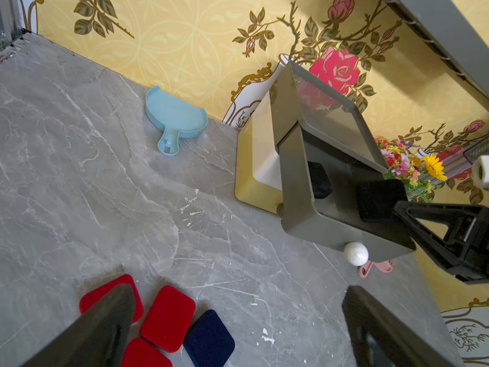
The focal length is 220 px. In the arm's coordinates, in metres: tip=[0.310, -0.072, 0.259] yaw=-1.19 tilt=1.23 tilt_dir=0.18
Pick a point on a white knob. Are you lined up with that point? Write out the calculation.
White knob: at (356, 251)
Going straight down, the gripper lands at: (134, 346)
Offset right in the image ~ 0.221 m
Offset up in the image ~ 0.088 m
Image right, in the arm's axes = (cos(yaw), sin(yaw)) = (cos(-1.19), sin(-1.19)) = (0.372, -0.928)
Image up, in the arm's axes = (-sin(yaw), cos(yaw)) = (0.928, 0.372)
Move = offset right * image right + offset up * image up = 0.221 * (0.372, -0.928) + 0.088 * (0.928, 0.372) = (0.164, -0.172) m
Goal = tip + move = (0.310, -0.072) + (0.164, -0.172) = (0.474, -0.244) m
Distance to move = sqrt(0.164**2 + (-0.172)**2) = 0.238 m
Lined up (within 0.02 m)? 0.238 >= 0.02, so no
